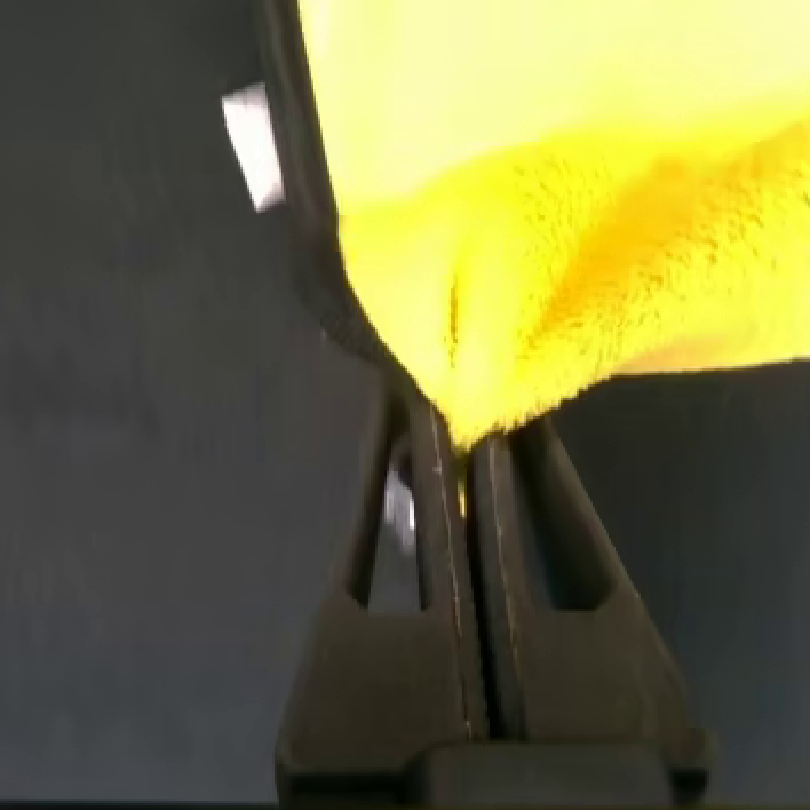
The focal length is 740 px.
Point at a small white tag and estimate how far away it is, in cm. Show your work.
Pixel: (243, 106)
Endpoints: (242, 91), (266, 207)
Size in pixels = sqrt((266 - 242)^2 + (207 - 91)^2) = 118 px
True size ≈ 3.1 cm
Depth = focal length * true size / size in pixels = 740 * 3.1 / 118 = 19.4 cm
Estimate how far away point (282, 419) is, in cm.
23.0
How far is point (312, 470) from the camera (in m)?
0.236
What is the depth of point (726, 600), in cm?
26.1
